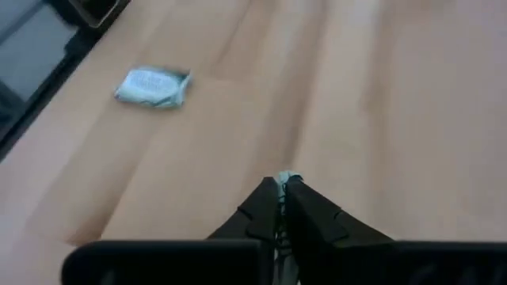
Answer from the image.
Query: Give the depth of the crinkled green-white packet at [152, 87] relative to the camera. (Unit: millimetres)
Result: 179 mm
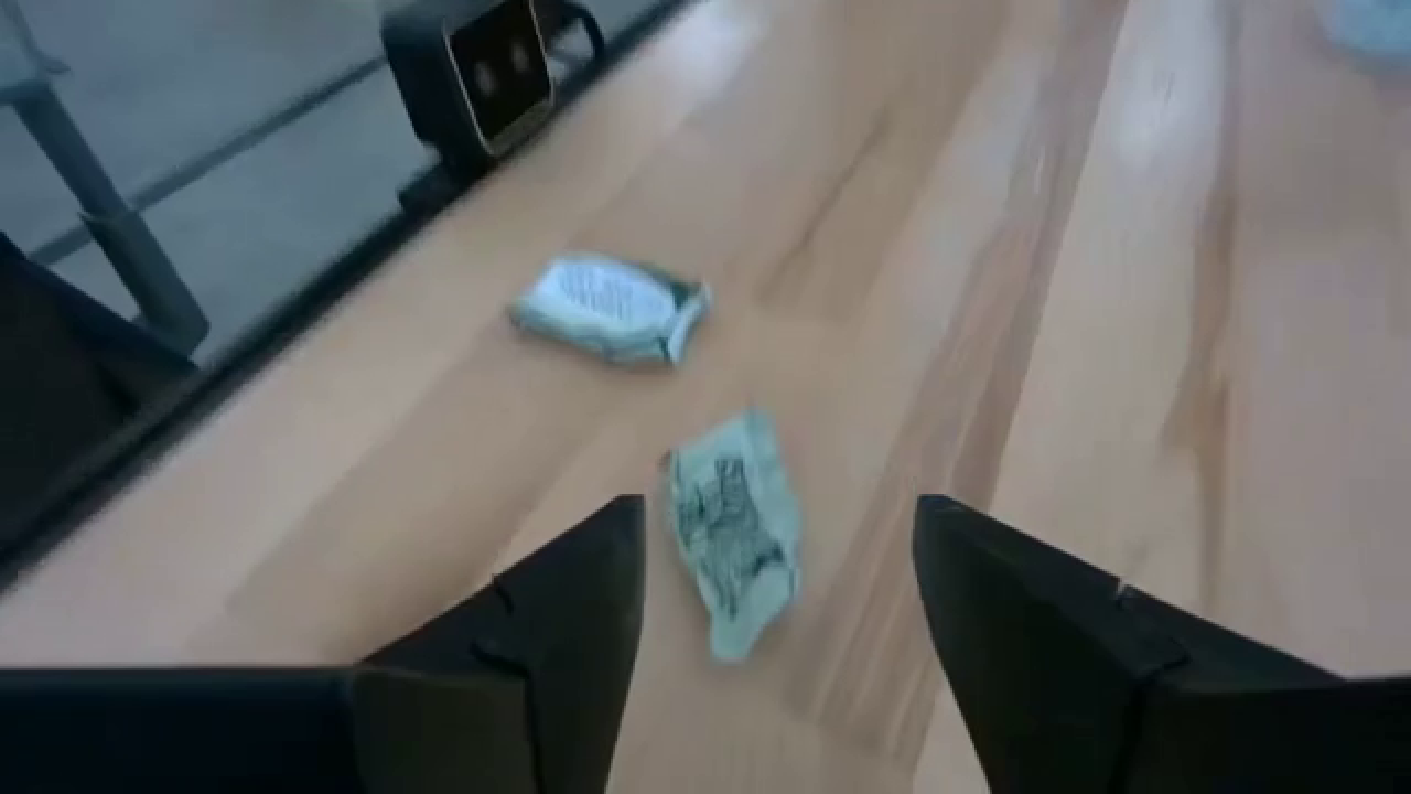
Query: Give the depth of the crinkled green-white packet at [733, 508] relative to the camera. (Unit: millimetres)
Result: 155 mm
